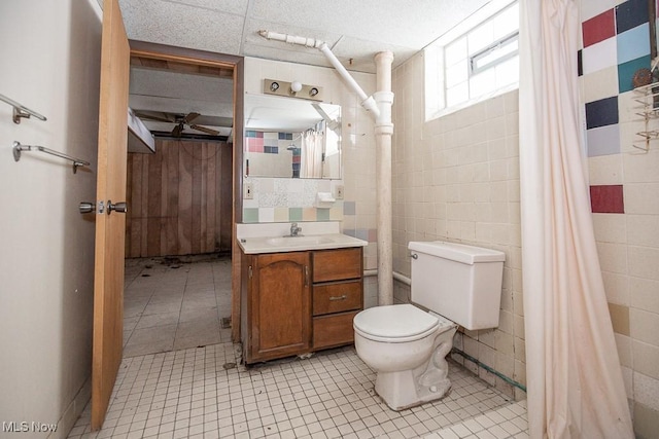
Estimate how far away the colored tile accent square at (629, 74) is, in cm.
112.1
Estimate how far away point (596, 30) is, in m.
1.203
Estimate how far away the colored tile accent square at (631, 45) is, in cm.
110.4
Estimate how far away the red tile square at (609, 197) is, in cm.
120.3
